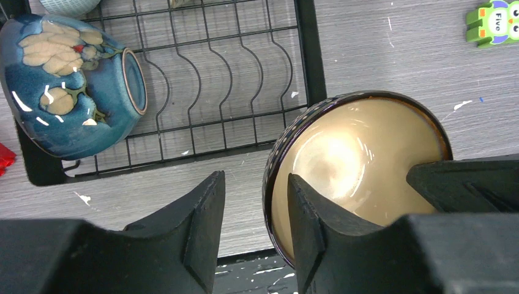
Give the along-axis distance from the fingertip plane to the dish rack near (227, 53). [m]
0.21 m in the pointing direction.
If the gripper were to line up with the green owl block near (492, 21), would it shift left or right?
Right, judging by the image.
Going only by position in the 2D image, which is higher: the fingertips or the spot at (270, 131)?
The spot at (270, 131) is higher in the 2D image.
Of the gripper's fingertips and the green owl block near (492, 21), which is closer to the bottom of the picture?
The gripper's fingertips are closer to the bottom edge than the green owl block near (492, 21).
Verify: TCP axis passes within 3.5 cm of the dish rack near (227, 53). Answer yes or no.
No
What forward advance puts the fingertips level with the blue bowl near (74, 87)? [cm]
The blue bowl near (74, 87) is 7 cm ahead.
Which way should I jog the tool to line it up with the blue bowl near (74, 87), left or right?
It's left for the blue bowl near (74, 87).
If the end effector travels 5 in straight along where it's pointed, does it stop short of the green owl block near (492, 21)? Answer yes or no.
Yes
